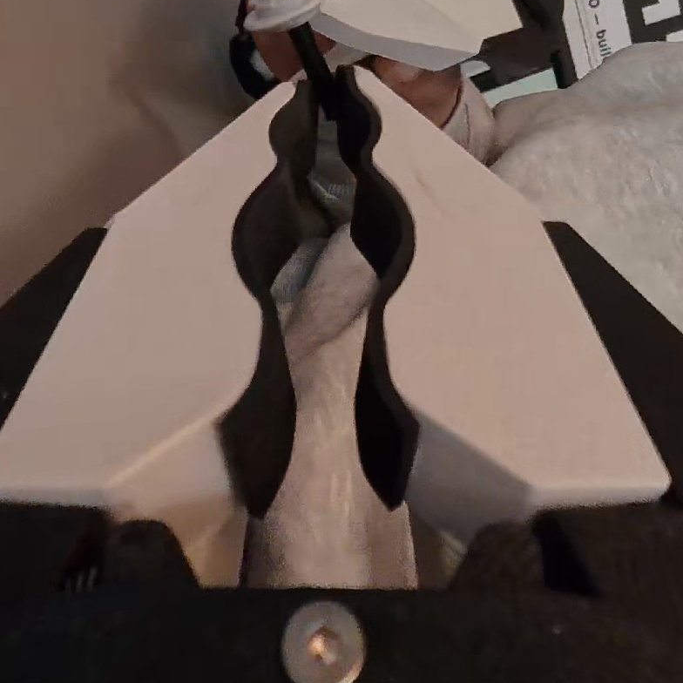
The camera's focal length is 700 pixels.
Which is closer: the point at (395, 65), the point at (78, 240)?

point at (78, 240)

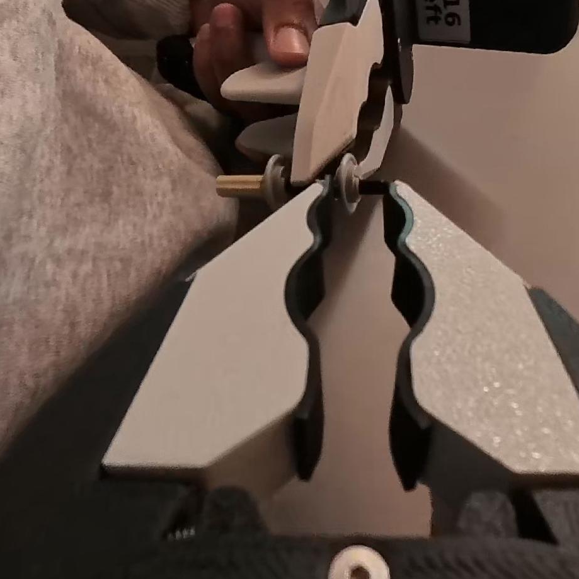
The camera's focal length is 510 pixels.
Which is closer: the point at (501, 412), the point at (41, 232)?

point at (501, 412)

